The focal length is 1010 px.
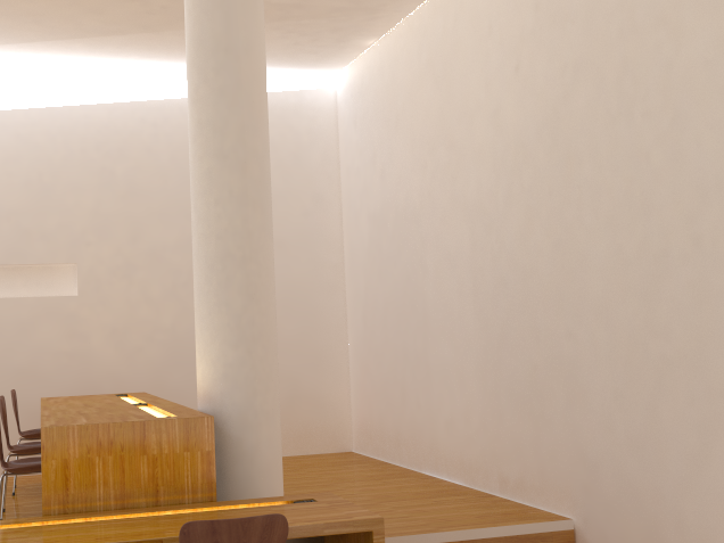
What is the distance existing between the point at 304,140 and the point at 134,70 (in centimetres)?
154

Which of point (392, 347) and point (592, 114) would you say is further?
point (392, 347)

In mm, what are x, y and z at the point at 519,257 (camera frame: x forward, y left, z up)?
(5543, -856, 75)

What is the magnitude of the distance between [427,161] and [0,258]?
3.48 m

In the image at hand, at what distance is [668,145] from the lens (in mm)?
4237

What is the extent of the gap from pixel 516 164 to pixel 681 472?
6.54ft

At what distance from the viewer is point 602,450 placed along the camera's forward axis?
15.7 feet

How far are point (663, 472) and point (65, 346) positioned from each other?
5.07m

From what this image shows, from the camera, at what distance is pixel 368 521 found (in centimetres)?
394

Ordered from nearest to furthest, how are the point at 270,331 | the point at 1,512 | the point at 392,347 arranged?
the point at 270,331, the point at 1,512, the point at 392,347

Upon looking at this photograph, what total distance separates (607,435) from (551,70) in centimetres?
183

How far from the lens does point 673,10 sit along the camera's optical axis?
418 centimetres

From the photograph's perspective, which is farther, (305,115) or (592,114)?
(305,115)

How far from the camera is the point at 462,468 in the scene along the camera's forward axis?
20.9ft

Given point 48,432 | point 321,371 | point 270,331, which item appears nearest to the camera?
point 48,432

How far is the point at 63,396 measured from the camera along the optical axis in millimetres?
7376

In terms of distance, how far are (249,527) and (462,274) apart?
3.04 meters

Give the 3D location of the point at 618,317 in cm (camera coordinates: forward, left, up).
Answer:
(463, -116, -20)

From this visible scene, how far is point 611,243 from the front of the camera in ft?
15.3

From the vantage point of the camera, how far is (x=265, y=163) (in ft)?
17.2

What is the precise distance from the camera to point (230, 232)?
16.7 feet

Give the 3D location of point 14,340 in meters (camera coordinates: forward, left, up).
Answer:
(7.77, 2.71, -0.54)

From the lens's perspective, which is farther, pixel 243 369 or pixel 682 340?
pixel 243 369
